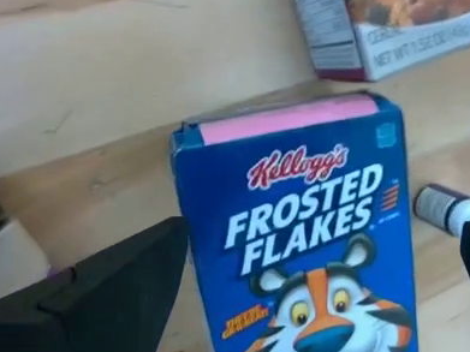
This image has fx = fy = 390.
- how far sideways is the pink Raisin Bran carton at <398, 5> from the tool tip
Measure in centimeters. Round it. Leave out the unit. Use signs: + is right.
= 2
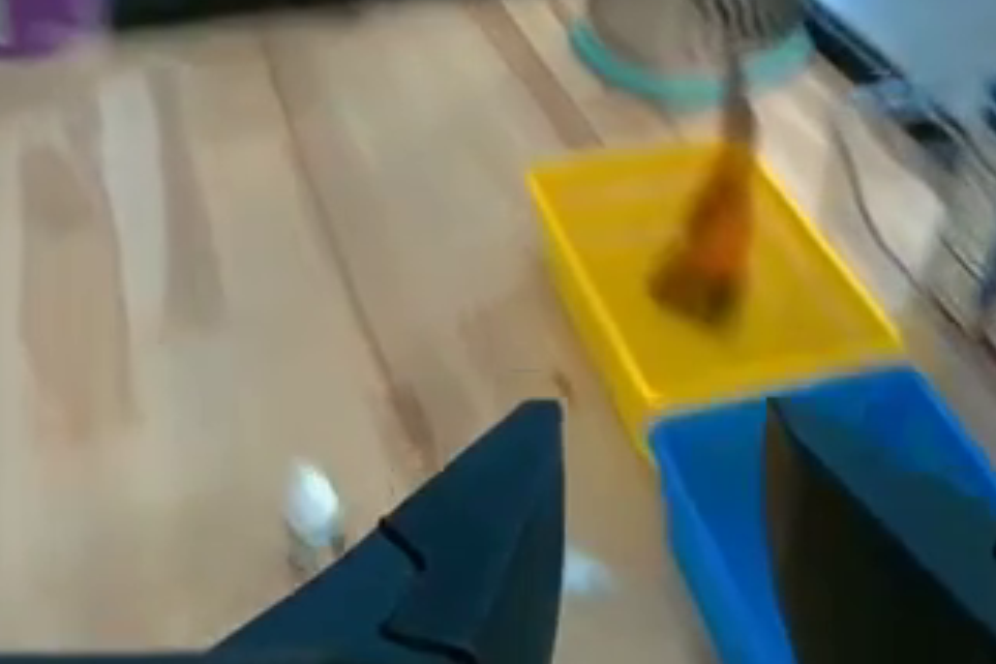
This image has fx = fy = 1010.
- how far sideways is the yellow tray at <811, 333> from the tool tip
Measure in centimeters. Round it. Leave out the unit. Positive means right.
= 9
